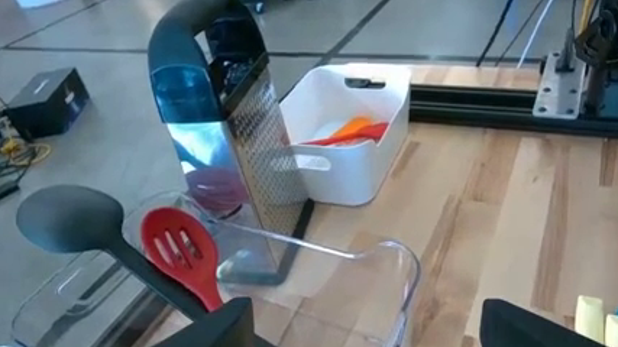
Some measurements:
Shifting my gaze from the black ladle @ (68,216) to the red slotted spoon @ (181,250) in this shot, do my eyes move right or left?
Right.

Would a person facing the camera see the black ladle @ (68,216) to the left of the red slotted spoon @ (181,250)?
No.

